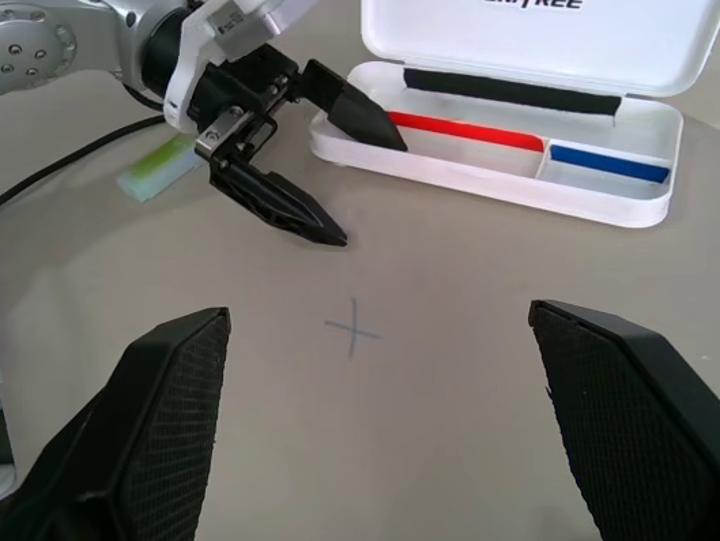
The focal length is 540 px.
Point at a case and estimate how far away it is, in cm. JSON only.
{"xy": [621, 25], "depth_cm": 27.2}
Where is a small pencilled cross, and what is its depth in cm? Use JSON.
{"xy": [354, 329], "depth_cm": 24.6}
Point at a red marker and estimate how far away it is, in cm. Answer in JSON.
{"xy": [497, 136], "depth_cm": 30.8}
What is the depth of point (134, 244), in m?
0.298
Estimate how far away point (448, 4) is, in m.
0.305
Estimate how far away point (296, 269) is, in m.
0.270
